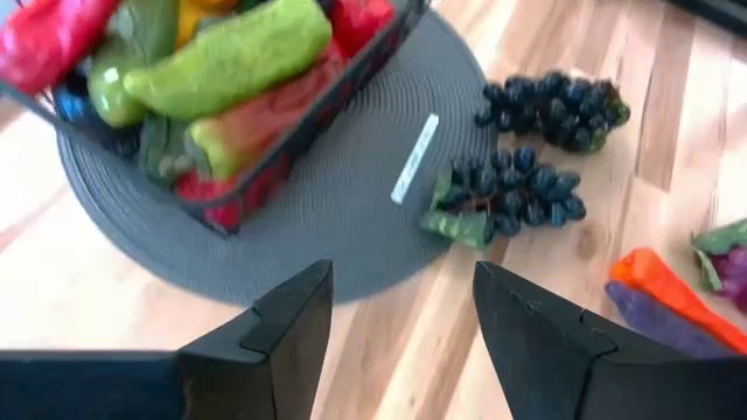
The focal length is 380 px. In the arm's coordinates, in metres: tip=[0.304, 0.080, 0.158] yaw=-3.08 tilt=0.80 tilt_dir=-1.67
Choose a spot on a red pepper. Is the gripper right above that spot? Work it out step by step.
Red pepper: pixel (53, 30)
Spot straight below the gripper: (350, 344)
Offset right in the picture: about -0.190 m
Offset up in the picture: about 0.160 m
Picture right, in the arm's axes = (cos(yaw), sin(yaw)) = (cos(-3.08), sin(-3.08)) = (-0.998, -0.062)
Picture up, in the arm's axes = (-sin(yaw), cos(yaw)) = (0.062, -0.998)
Move = offset right * picture right + offset up * picture up = -0.190 * (-0.998, -0.062) + 0.160 * (0.062, -0.998) = (0.200, -0.148) m
Target = tip + move = (0.304, 0.080) + (0.200, -0.148) = (0.504, -0.068) m
Distance to move = sqrt(0.200^2 + (-0.148)^2) = 0.249 m
Lined up (within 0.02 m)? 0.249 >= 0.02, so no
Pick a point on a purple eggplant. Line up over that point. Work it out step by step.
Purple eggplant: pixel (649, 316)
Spot straight below the gripper: (350, 344)
Offset right in the picture: about 0.232 m
Offset up in the picture: about 0.023 m
Picture right, in the arm's axes = (cos(yaw), sin(yaw)) = (cos(-3.08), sin(-3.08)) = (-0.998, -0.062)
Picture up, in the arm's axes = (-sin(yaw), cos(yaw)) = (0.062, -0.998)
Move = offset right * picture right + offset up * picture up = 0.232 * (-0.998, -0.062) + 0.023 * (0.062, -0.998) = (-0.230, -0.037) m
Target = tip + move = (0.304, 0.080) + (-0.230, -0.037) = (0.074, 0.043) m
Distance to move = sqrt((-0.230)^2 + (-0.037)^2) = 0.233 m
Lined up before the move (within 0.02 m)? 0.233 >= 0.02, so no
